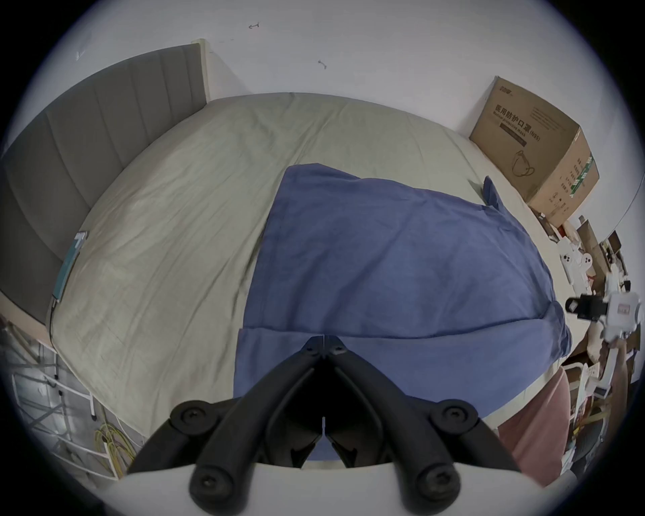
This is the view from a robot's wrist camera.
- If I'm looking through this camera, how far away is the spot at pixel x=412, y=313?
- 17.4 cm
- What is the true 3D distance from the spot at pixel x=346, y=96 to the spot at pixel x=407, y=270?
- 95.1 cm
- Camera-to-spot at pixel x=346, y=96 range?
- 70.8 cm
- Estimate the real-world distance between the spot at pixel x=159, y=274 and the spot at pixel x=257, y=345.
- 16.3 cm
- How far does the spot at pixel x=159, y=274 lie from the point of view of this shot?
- 18.2 cm
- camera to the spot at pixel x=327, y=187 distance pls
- 25.8 cm
